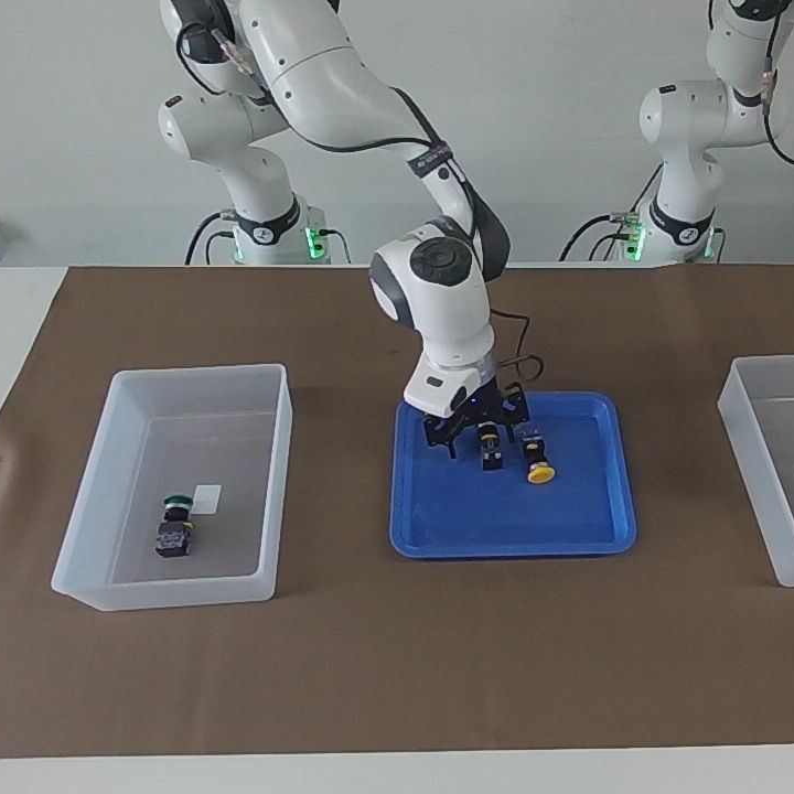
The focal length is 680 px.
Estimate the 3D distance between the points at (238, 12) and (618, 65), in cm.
108.6
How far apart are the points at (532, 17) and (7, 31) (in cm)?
114.3
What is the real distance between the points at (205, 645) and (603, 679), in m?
0.495
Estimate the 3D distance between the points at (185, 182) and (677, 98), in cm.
131.5
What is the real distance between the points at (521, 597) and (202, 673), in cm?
40.3
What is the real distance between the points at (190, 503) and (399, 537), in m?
0.301
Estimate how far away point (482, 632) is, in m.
0.859
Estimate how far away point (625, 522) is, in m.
0.936
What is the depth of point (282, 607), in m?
0.875
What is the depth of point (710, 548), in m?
0.934
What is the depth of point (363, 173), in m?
1.811
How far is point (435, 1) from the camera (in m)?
1.465
